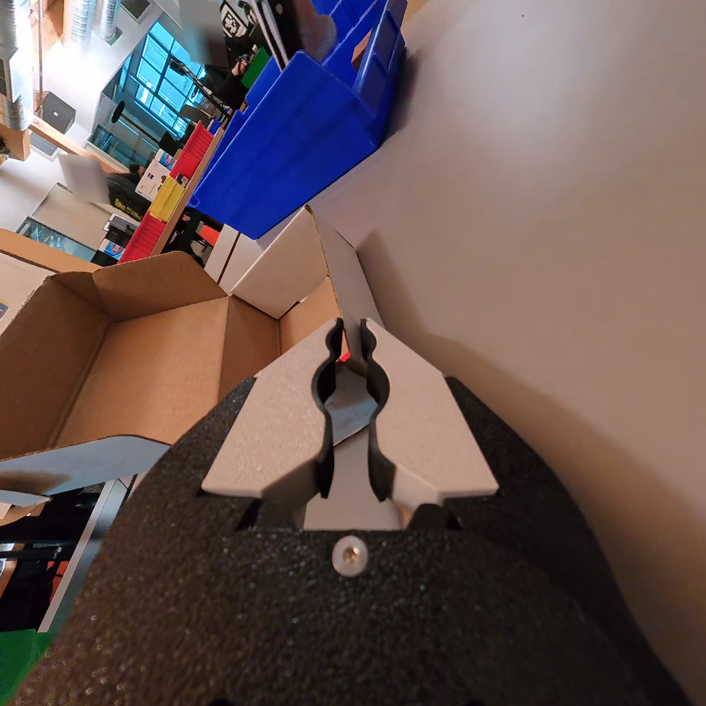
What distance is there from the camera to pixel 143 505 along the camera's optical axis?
2.40 inches

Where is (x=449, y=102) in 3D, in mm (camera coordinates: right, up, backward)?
(80, 208, -246)

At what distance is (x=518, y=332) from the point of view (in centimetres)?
13.2

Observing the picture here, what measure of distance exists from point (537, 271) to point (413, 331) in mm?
67

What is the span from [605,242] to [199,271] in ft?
0.835

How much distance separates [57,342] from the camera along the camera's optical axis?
20.6 cm

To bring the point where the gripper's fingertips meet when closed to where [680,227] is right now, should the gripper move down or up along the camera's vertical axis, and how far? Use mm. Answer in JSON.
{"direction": "up", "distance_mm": 31}

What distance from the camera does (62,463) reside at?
0.140 metres

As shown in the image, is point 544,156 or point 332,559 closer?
point 332,559

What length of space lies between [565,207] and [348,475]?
0.173 meters

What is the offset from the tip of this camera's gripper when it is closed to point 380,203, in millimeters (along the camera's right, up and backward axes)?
(24, 116, -106)

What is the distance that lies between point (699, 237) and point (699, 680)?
127mm

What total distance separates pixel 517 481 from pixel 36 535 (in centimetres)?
95.5

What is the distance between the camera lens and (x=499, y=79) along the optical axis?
21.2 cm

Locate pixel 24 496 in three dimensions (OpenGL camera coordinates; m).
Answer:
(-0.174, -0.076, -0.156)

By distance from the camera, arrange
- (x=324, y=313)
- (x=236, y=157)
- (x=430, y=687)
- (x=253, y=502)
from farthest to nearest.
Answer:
(x=236, y=157), (x=324, y=313), (x=253, y=502), (x=430, y=687)

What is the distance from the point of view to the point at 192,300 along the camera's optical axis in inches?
9.93

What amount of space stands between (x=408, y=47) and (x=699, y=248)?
16.81 inches

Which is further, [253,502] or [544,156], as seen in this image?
[544,156]

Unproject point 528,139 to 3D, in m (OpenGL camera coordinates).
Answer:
(0.102, 0.124, -0.172)

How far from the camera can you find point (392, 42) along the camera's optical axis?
0.308 meters

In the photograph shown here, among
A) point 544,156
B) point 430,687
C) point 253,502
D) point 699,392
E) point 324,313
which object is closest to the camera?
point 430,687

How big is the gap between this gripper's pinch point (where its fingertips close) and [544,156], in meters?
0.138

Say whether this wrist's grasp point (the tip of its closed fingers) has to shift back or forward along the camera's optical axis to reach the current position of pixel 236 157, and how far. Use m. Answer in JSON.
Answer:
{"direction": "forward", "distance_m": 0.181}

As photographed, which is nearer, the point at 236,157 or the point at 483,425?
the point at 483,425

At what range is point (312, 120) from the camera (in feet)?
0.925

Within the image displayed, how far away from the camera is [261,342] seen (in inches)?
9.91
